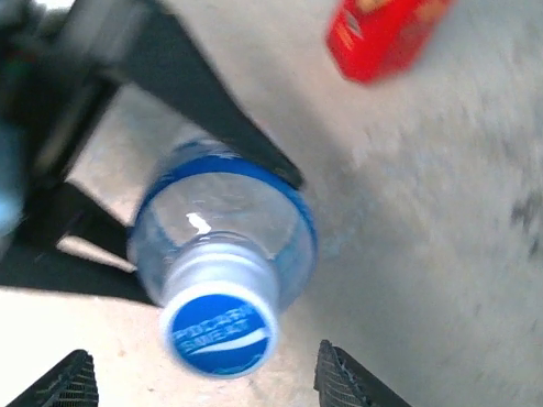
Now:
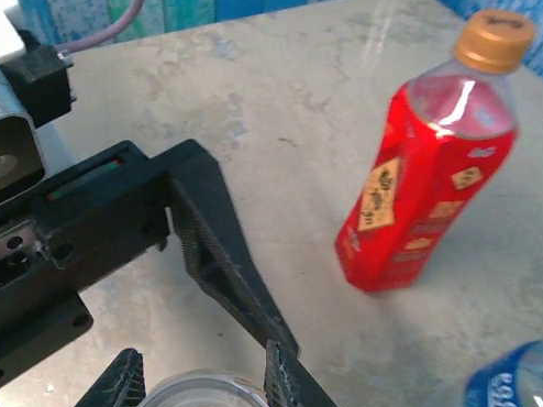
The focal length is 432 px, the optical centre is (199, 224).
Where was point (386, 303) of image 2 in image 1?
[385, 92]
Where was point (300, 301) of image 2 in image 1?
[299, 108]
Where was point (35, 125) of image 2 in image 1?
moved
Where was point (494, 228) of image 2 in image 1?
out of view
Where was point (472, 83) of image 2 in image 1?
out of view
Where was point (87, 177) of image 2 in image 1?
out of view
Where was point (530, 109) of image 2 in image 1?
out of view
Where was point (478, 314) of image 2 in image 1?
[476, 85]
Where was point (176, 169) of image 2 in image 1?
moved
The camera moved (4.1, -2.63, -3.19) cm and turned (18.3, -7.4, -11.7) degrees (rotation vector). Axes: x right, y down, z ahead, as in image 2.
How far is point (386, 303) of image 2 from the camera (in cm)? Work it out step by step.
Match in image 1: (385, 92)
Lens distortion: small
With the camera's turn undone = (385, 92) rotated by (-18.3, 7.4, 11.7) degrees = (458, 276)
Disparity in x = 458 - 386 = 72 px
Pixels from centre = 458 - 199 = 259 px
Depth = (focal length * move right - pixels from centre * move ahead) / disparity = (432 * 4.1 - 259 * (-3.19)) / 72 = (1771.2 - (-826.21)) / 72 = 2597.41 / 72 = 36.1 cm
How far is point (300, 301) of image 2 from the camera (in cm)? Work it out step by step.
Match in image 1: (299, 108)
Lens distortion: small
With the camera's turn undone = (299, 108) rotated by (-18.3, 7.4, 11.7) degrees = (364, 275)
Disparity in x = 364 - 300 = 64 px
Pixels from centre = 364 - 199 = 165 px
Depth = (focal length * move right - pixels from centre * move ahead) / disparity = (432 * 4.1 - 165 * (-3.19)) / 64 = (1771.2 - (-526.35)) / 64 = 2297.55 / 64 = 35.9 cm
